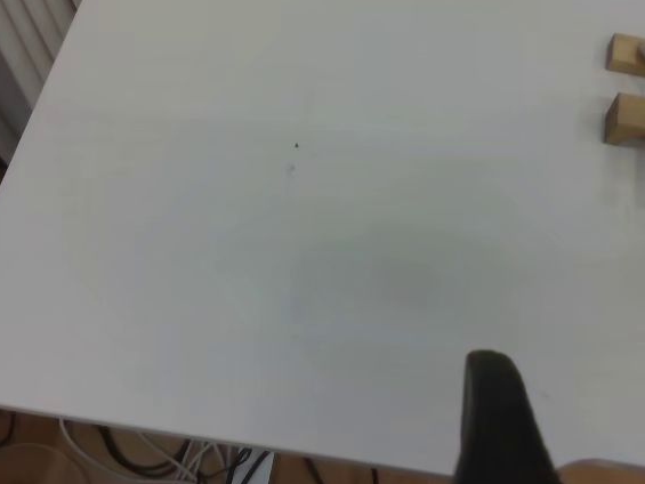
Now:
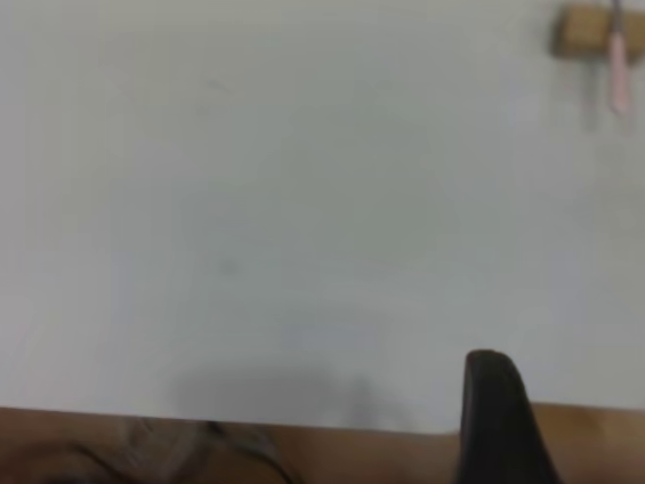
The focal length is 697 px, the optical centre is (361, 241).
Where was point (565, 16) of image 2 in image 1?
[616, 103]
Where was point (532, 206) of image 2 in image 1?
[588, 270]
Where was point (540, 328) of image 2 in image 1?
[599, 385]
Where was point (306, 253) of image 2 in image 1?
[370, 299]
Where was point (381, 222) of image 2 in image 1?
[443, 275]
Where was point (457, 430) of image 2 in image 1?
hidden
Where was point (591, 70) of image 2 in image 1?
[642, 155]
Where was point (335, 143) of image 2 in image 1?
[401, 204]
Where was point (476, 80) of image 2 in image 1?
[533, 158]
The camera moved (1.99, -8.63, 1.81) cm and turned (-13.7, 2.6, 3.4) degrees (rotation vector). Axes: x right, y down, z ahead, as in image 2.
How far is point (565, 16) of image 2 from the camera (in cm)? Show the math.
Same point in image 1: (616, 103)
Lens distortion: small
Without the rotation = (616, 103) rotated by (13.7, -2.6, -3.4) degrees = (586, -94)
Shift in y = -94 - 16 = -110 px
Pixels from centre = -94 - 241 = -335 px
Depth = (focal length · move down - pixels from centre · move ahead) / shift = (697 · (-8.63) - (-335) · 1.81) / (-110) = (-6015.11 - (-606.35)) / (-110) = -5408.76 / (-110) = 49.2 cm
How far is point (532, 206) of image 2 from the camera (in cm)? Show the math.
Same point in image 1: (588, 270)
Lens distortion: small
Without the rotation = (588, 270) rotated by (13.7, -2.6, -3.4) degrees = (554, 89)
Shift in y = 89 - 206 = -117 px
Pixels from centre = 89 - 241 = -152 px
Depth = (focal length · move down - pixels from centre · move ahead) / shift = (697 · (-8.63) - (-152) · 1.81) / (-117) = (-6015.11 - (-275.12)) / (-117) = -5739.99 / (-117) = 49.1 cm
